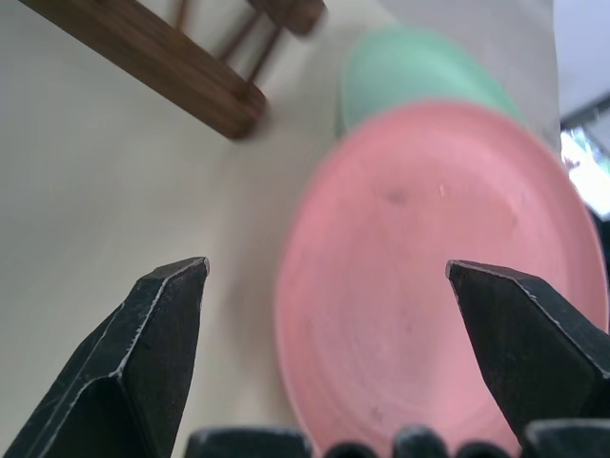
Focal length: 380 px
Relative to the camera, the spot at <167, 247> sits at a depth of 6.4 inches.
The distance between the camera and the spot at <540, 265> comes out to 8.4 inches.
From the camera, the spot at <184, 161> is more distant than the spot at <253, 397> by 1.0 inches.
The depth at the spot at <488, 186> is 8.7 inches.
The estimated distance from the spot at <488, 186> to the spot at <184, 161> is 6.8 inches.
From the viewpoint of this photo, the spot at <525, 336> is 2.8 inches away.
